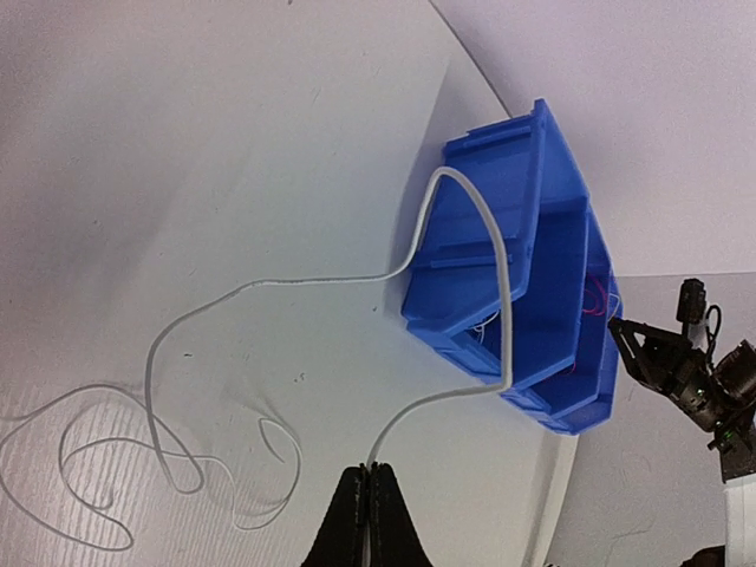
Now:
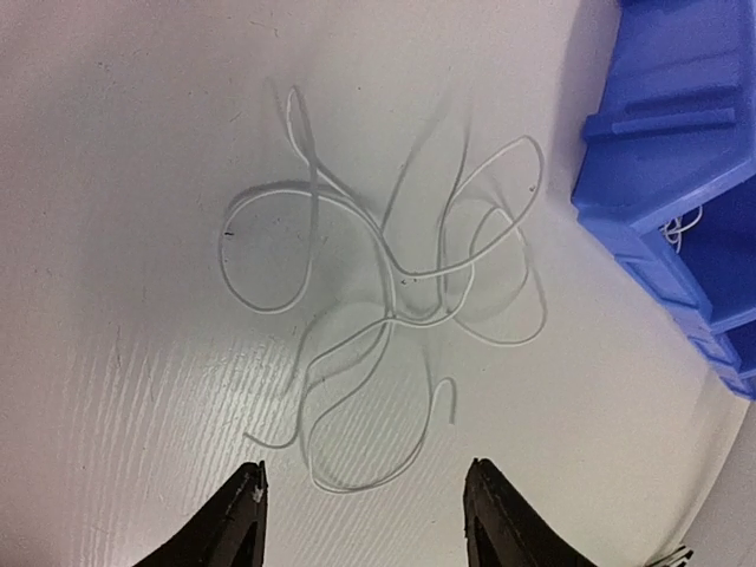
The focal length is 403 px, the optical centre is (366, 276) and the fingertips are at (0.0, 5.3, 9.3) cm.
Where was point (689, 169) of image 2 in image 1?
[482, 292]
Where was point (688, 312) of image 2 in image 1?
[494, 379]
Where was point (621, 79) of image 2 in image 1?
[439, 222]
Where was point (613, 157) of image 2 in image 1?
[432, 281]
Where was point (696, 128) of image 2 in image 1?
[487, 265]
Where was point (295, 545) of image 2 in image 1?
out of view
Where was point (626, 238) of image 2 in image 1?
[441, 339]
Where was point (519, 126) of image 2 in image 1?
[361, 268]
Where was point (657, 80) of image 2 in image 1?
[463, 227]
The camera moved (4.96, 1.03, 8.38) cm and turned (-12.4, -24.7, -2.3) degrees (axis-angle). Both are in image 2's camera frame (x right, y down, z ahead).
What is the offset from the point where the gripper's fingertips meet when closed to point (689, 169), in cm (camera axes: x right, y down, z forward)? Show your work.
Match in image 1: (482, 292)
Lens distortion: too large to triangulate
Depth by eye ≈ 13.4 cm
Right of the camera ≈ 14.3 cm
Down from the camera ≈ -4.7 cm
From the fingertips = (right, down, depth) - fingertips = (14.3, -4.7, 13.4) - (0.0, 5.3, 9.3) = (14.3, -10.0, 4.1) cm
Would the fingertips close on that exact spot? no
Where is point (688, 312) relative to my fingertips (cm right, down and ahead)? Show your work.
Match in image 1: (494, 379)
Lens distortion: too large to triangulate
Depth by eye ≈ 20.6 cm
Right of the camera ≈ 21.2 cm
Down from the camera ≈ 2.4 cm
From the fingertips = (right, down, depth) - fingertips = (21.2, 2.4, 20.6) - (0.0, 5.3, 9.3) = (21.2, -2.9, 11.3) cm
Would the fingertips close on that exact spot? no
